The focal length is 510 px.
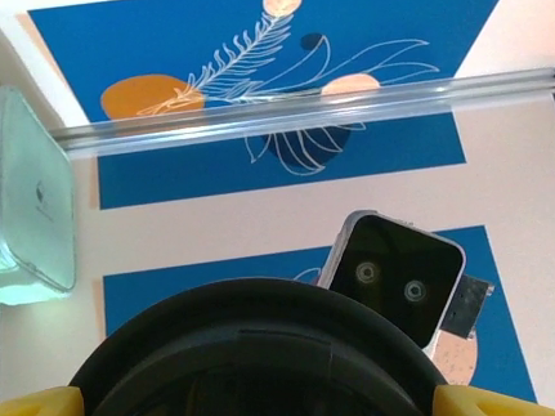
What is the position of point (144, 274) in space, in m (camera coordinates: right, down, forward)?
(-0.205, 0.103, 0.769)

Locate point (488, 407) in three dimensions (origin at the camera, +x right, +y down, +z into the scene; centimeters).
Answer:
(3.4, 3.2, 8.2)

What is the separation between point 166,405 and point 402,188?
2.619 feet

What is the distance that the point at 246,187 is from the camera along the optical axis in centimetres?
83.2

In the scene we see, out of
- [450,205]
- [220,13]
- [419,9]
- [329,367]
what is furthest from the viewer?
[450,205]

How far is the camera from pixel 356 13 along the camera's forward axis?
0.696 metres

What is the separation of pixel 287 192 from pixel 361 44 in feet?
0.824

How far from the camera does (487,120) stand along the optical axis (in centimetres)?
89.1

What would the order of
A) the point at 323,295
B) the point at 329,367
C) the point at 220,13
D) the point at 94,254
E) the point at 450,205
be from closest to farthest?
the point at 329,367 < the point at 323,295 < the point at 220,13 < the point at 94,254 < the point at 450,205

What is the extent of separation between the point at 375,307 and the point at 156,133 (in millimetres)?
708

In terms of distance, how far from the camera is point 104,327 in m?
0.735

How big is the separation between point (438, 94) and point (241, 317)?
2.833ft

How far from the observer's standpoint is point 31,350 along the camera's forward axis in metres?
0.705

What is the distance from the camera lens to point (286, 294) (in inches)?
3.89

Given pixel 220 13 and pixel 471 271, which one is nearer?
pixel 220 13

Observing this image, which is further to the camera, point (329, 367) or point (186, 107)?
point (186, 107)

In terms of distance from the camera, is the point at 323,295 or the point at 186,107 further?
the point at 186,107

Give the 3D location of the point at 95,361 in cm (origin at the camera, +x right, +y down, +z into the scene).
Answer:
(-3.5, 2.9, 9.4)

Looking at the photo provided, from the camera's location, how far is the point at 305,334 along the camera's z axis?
0.304ft

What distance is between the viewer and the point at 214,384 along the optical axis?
3.12 inches

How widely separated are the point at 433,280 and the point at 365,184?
66.5cm

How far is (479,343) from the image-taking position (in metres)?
0.761

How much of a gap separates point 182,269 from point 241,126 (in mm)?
259
